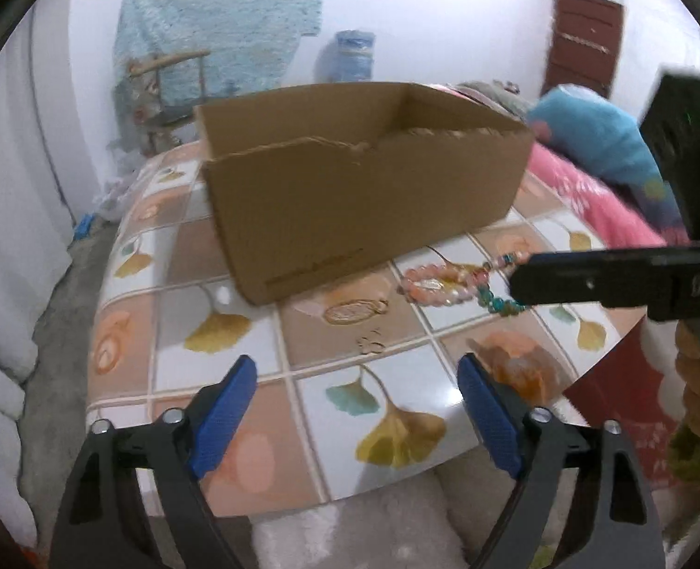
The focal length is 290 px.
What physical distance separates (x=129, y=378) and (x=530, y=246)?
1.249 ft

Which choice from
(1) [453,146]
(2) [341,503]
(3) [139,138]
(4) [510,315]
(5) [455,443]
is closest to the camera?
(2) [341,503]

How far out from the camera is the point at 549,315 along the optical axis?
0.199 metres

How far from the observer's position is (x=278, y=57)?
1338 millimetres

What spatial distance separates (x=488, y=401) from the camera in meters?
0.080

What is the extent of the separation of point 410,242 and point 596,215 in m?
0.350

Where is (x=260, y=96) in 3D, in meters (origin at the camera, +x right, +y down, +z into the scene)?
(-0.105, -0.217, 0.268)

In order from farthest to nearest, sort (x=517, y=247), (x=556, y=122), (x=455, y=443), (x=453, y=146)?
(x=556, y=122) > (x=517, y=247) > (x=453, y=146) > (x=455, y=443)

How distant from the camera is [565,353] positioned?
0.566 ft

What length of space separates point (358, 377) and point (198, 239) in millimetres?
202

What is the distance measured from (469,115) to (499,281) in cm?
20.7

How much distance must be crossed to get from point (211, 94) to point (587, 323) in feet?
6.640

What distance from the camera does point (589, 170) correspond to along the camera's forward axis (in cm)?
39.1

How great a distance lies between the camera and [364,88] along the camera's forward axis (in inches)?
12.51

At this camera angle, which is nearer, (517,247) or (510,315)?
(510,315)

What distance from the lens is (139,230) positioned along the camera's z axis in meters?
0.259

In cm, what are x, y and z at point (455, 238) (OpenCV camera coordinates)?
(10.2, -4.4, 26.1)

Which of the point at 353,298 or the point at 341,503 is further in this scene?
the point at 353,298

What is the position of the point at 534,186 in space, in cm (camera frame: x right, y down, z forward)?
(26.5, -14.2, 33.3)

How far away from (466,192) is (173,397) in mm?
269

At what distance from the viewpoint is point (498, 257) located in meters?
0.245

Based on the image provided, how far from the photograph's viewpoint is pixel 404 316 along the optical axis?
19.8 centimetres
